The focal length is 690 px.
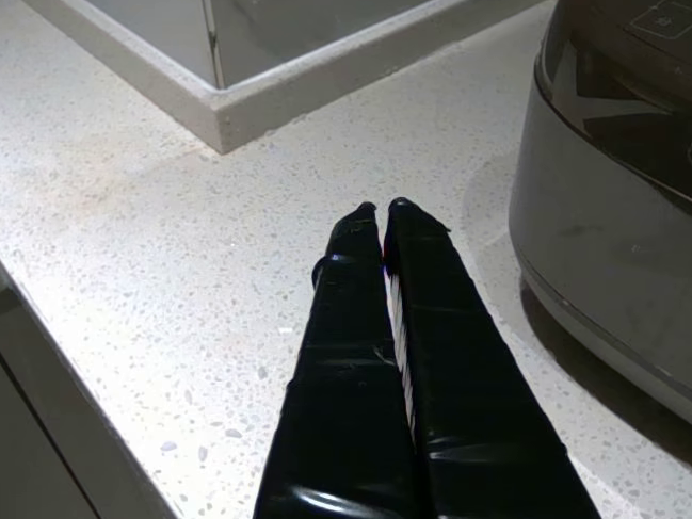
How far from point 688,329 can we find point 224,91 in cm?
36.7

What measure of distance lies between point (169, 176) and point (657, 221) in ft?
1.168

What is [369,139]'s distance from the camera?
0.540m

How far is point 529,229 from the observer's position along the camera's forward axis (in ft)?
1.104

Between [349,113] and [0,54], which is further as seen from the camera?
[0,54]

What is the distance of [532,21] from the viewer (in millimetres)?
682

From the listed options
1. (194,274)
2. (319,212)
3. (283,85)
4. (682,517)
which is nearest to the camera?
(682,517)

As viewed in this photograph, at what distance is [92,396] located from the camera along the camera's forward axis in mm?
377

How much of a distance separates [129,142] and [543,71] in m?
0.355

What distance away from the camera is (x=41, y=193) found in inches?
19.70

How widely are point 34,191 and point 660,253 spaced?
0.425 m

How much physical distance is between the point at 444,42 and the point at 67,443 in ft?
1.674

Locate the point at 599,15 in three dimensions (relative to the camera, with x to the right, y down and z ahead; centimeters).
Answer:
(10.0, -9.6, 27.1)

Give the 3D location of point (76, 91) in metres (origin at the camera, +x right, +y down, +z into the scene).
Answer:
(-0.237, -0.148, 0.600)

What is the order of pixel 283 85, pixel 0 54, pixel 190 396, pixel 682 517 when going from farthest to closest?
pixel 0 54 → pixel 283 85 → pixel 190 396 → pixel 682 517

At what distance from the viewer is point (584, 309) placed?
0.317 metres

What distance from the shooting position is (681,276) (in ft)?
0.876

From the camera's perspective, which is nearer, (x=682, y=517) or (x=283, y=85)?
(x=682, y=517)

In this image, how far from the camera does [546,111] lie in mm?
300

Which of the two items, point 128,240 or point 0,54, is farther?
point 0,54

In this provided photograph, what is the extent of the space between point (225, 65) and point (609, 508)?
38.2 centimetres

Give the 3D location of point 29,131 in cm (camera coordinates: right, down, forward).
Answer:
(-25.9, -10.4, 55.8)

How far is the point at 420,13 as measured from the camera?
61.0 centimetres
